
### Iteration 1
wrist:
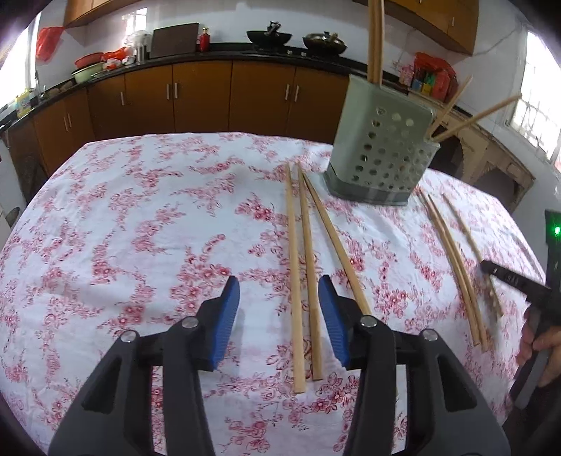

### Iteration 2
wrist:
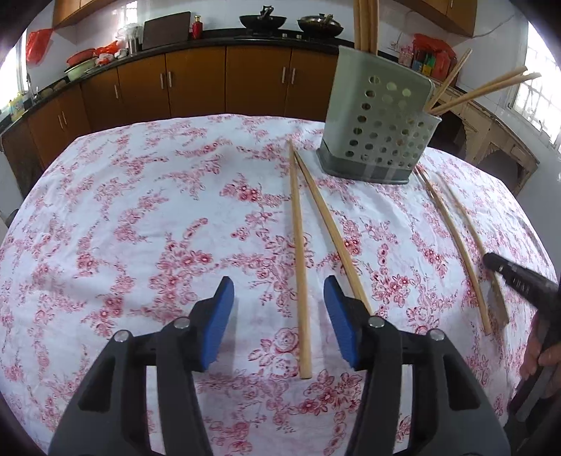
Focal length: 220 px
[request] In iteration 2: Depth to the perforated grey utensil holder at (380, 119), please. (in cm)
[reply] 17.8cm
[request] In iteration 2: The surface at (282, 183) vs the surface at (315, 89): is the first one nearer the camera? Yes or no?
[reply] Yes
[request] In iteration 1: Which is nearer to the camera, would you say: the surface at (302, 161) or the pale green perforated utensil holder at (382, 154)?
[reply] The pale green perforated utensil holder at (382, 154)
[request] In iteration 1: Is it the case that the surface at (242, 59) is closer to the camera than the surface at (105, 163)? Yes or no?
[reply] No
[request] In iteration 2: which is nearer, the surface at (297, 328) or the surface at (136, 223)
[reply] The surface at (297, 328)
